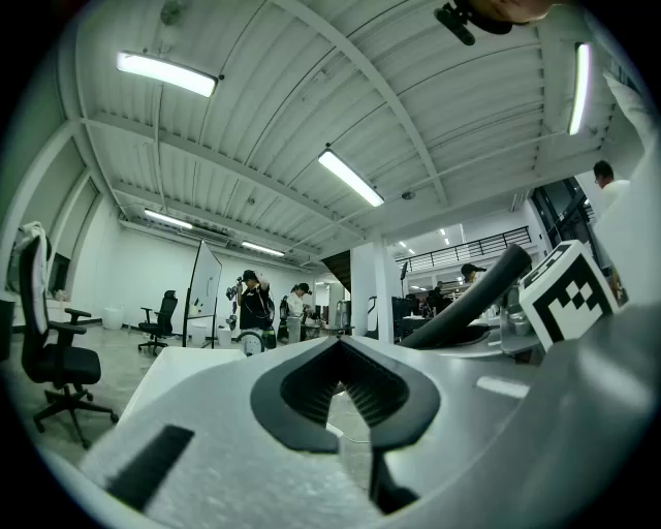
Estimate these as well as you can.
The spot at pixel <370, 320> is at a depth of 3.54 m.
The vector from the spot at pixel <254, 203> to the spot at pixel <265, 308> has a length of 2.00 m.
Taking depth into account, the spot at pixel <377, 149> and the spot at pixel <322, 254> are 3.29 m apart.
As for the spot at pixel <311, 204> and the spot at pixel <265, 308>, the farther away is the spot at pixel <311, 204>.
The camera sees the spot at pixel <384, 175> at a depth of 2.06 m.
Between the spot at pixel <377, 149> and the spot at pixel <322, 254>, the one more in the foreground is the spot at pixel <377, 149>.
